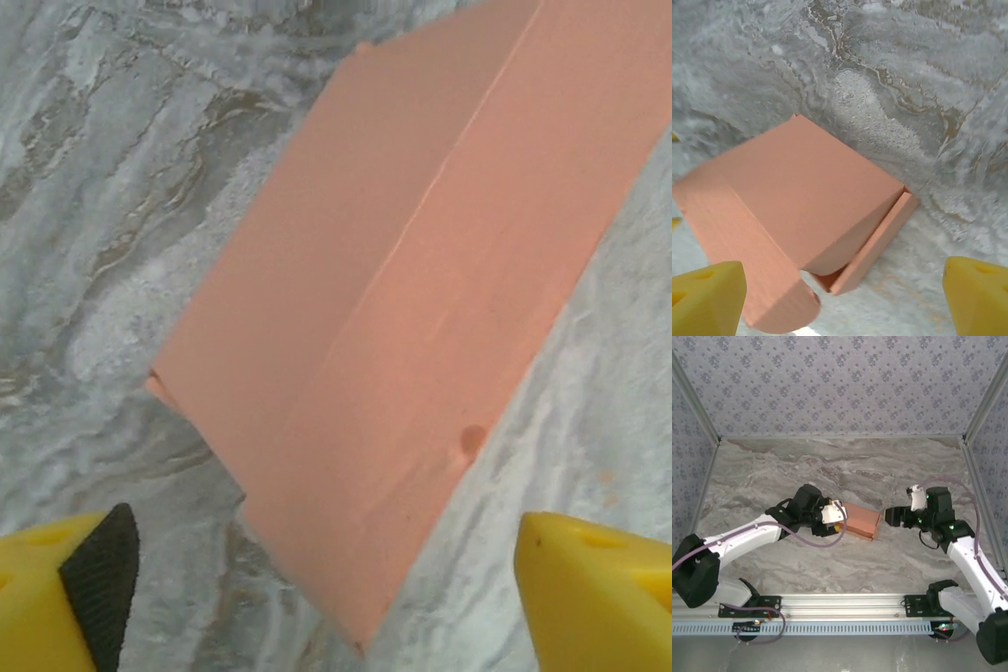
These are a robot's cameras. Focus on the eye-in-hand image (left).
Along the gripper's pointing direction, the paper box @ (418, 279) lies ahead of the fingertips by 3.5 centimetres.
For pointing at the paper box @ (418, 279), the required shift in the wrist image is up.
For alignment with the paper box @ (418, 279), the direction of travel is right.
